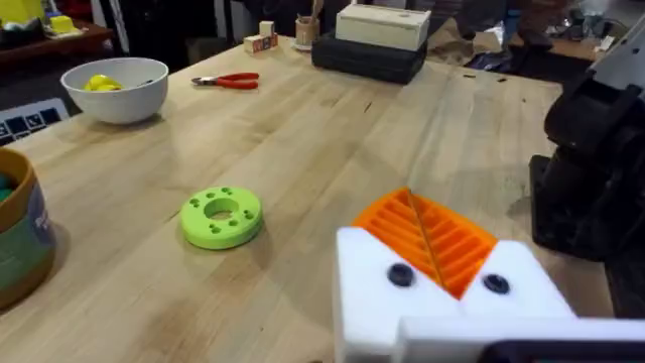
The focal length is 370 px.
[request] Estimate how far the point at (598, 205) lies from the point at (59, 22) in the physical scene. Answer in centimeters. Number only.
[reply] 169.8
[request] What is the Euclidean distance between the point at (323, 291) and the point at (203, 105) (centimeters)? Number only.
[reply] 45.5
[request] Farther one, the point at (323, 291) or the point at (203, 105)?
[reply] point at (203, 105)
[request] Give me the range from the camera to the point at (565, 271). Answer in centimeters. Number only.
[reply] 38.1
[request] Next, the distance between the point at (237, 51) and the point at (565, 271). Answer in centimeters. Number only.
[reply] 83.5
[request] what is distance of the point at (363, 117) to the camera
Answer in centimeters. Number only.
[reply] 65.1
